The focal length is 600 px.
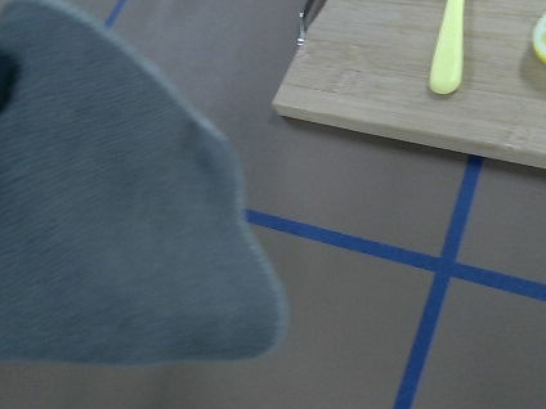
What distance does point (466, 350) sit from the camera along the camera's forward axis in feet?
1.141

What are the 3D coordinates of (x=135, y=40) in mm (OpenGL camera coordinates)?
(-134, 161, -588)

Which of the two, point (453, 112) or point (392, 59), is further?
point (392, 59)

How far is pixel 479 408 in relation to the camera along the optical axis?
1.088ft

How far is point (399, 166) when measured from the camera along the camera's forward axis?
1.366 feet

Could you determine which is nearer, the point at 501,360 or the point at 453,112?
the point at 501,360

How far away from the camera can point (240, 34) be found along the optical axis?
536mm

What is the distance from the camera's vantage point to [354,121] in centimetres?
43.4

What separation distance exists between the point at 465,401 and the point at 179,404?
185mm

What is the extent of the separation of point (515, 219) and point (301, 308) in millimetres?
149

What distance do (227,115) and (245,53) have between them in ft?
0.212

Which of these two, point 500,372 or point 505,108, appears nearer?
point 500,372

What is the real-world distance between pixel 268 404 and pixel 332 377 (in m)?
0.045

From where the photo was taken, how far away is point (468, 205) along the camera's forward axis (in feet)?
1.265

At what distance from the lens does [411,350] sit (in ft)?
1.181

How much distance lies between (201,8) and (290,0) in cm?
9.4

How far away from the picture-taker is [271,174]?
0.456 m

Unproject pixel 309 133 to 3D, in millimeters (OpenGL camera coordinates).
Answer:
(28, 55, -459)

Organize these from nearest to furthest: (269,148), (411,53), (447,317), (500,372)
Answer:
1. (500,372)
2. (447,317)
3. (411,53)
4. (269,148)

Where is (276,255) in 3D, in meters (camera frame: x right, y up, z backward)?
(0.002, -0.036, -0.424)

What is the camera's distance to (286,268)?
416 millimetres

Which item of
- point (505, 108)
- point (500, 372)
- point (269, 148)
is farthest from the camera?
point (269, 148)

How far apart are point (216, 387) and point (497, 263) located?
0.198m
